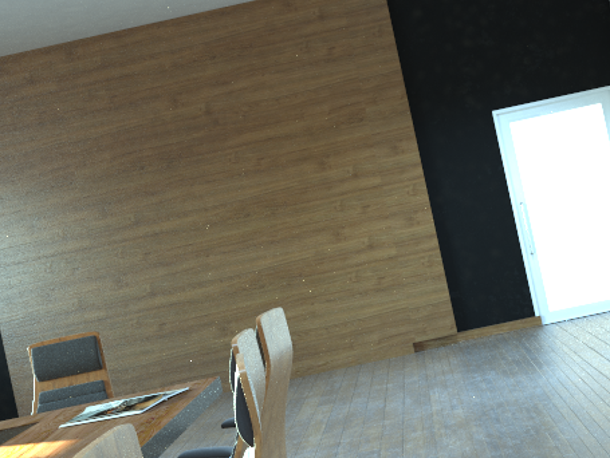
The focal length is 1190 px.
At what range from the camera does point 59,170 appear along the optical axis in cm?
1186

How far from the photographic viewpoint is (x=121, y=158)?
11.8 metres

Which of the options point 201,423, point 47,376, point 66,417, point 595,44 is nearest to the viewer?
point 66,417

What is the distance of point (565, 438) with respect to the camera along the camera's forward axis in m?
6.42

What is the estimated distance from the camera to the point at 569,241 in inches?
456

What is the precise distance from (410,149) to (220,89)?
1.96 metres

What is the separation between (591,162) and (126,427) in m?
9.85

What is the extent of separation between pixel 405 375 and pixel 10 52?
16.6 ft

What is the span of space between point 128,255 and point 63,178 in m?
0.99

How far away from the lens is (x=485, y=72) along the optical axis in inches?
456

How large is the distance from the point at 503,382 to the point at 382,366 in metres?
2.52

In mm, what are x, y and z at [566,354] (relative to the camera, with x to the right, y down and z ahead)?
(2085, 999, 9400)

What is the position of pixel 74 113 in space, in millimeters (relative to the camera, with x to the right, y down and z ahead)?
(-2276, -1147, 11838)

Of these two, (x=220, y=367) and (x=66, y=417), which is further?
(x=220, y=367)

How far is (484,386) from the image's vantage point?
8722 mm

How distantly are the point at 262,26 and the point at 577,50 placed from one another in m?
3.10

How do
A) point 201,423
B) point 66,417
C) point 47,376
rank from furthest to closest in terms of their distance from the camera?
1. point 201,423
2. point 47,376
3. point 66,417

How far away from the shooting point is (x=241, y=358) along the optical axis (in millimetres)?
3052

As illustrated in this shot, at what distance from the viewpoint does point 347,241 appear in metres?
11.6

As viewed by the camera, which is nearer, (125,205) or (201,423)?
(201,423)

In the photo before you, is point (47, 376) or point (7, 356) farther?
point (7, 356)

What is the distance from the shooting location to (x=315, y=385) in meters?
10.8

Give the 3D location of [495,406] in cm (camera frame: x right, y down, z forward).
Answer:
(126, 118, 783)
